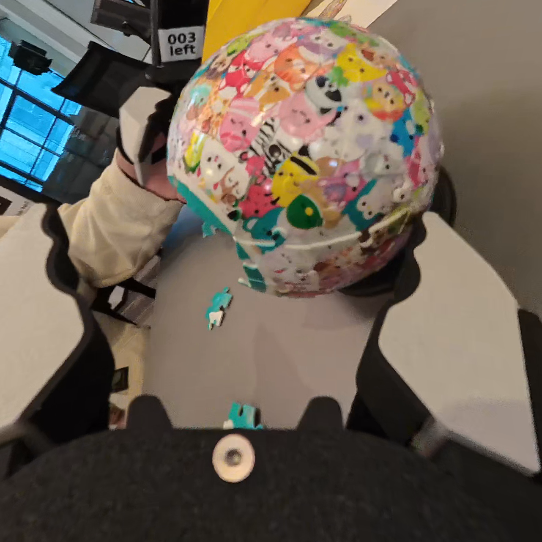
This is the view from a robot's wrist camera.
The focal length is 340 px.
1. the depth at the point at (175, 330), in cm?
36 cm
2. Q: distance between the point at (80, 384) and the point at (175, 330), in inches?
12 in
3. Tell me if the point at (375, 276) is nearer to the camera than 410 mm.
yes
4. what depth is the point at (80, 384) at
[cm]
7 cm
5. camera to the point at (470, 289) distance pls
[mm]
90 mm
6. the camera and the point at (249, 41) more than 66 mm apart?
yes
